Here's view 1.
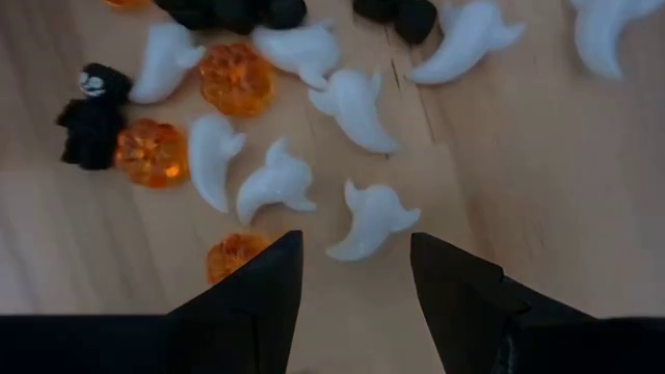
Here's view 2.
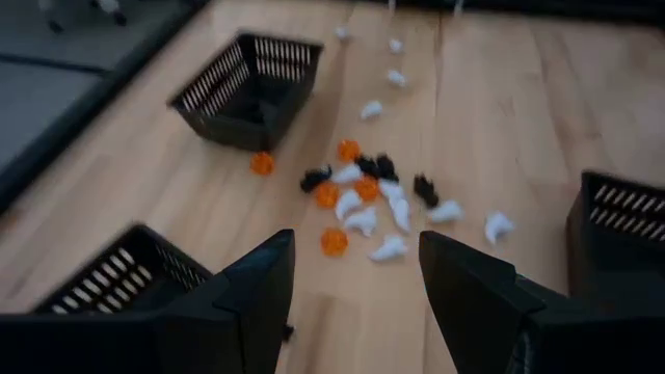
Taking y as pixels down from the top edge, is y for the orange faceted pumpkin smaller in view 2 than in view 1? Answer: No
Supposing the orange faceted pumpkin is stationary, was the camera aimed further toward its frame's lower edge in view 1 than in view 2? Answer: Yes
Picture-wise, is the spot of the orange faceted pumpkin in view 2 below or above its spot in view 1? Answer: Below
